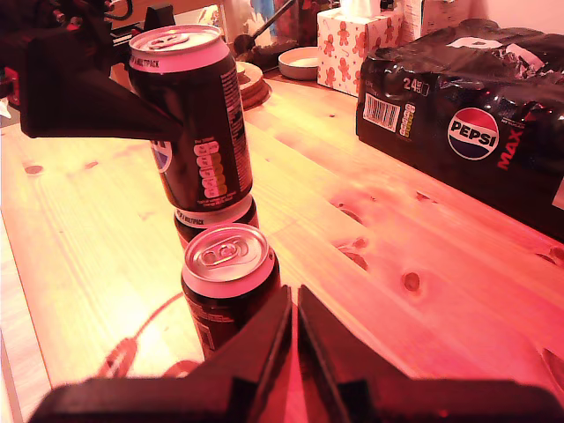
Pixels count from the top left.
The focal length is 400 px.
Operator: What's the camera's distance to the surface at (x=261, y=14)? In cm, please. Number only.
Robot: 86
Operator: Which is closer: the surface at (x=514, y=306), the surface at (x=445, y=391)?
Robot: surface at (x=445, y=391)
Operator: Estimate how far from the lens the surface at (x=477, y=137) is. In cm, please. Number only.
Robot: 43
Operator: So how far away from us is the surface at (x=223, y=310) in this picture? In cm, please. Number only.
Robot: 24
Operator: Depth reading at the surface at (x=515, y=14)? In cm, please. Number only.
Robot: 61
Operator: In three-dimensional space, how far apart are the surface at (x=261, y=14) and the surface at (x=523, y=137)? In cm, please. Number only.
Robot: 65
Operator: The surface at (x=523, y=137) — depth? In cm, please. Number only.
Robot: 39
